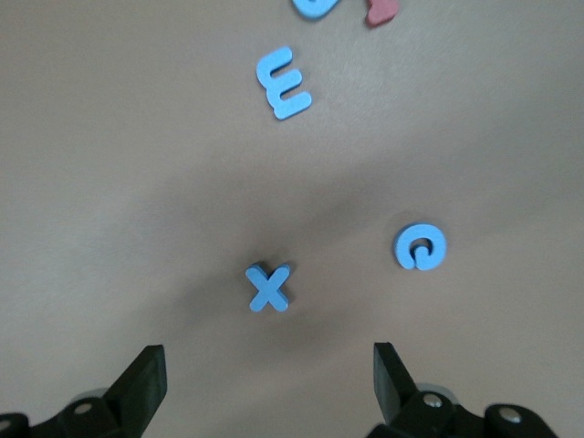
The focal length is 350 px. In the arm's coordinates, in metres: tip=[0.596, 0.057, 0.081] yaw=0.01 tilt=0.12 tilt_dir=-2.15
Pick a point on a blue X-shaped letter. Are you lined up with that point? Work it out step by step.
Blue X-shaped letter: at (270, 294)
Spot straight below the gripper: (283, 285)
Offset right in the image ≈ -0.009 m
Offset up in the image ≈ -0.006 m
Image right, in the arm's axes = (cos(yaw), sin(yaw)) = (cos(0.01), sin(0.01)) = (1.000, 0.010)
Image up, in the arm's axes = (-sin(yaw), cos(yaw)) = (-0.010, 1.000)
Move = offset right · image right + offset up · image up = -0.009 · (1.000, 0.010) + (-0.006) · (-0.010, 1.000) = (-0.009, -0.006) m
New position = tip + move = (0.596, 0.057) + (-0.009, -0.006) = (0.587, 0.051) m
Length of the move = √((-0.009)² + (-0.006)²) = 0.011 m
Lined up (within 0.02 m)? 0.011 < 0.02, so yes
